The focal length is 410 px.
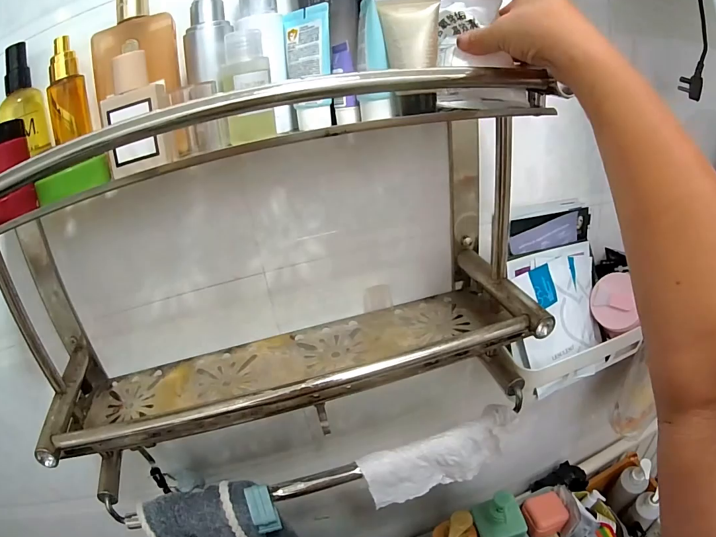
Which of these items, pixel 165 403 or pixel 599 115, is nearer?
pixel 599 115

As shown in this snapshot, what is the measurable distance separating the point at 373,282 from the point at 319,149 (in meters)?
0.156

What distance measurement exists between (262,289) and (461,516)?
372 mm

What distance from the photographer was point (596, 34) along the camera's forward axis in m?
0.166

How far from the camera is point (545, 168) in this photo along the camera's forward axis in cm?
45.1

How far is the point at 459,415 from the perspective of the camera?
0.572 m

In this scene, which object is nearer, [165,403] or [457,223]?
[165,403]

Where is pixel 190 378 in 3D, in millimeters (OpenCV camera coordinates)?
(-169, 105, 372)

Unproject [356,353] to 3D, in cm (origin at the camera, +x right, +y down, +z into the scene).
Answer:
(-0.1, 8.0, 37.7)

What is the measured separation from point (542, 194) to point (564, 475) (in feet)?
2.211

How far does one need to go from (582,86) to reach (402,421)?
0.498m

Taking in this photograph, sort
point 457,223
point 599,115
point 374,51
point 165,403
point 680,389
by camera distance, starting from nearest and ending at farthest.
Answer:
point 680,389 → point 599,115 → point 374,51 → point 165,403 → point 457,223

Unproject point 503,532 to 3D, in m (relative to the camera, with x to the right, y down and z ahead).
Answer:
(0.197, 0.368, 0.455)

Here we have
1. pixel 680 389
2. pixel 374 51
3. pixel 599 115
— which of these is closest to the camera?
pixel 680 389

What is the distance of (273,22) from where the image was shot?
0.920 feet

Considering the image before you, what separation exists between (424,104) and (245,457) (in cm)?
48.5

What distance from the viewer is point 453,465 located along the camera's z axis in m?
0.391

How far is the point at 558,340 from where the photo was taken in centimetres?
44.5

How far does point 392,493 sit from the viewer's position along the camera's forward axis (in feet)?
1.248

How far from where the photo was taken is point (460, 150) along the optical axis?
41.2 cm

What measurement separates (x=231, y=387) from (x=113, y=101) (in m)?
0.266

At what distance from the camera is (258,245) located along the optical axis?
0.394m

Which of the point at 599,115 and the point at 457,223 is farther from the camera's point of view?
the point at 457,223
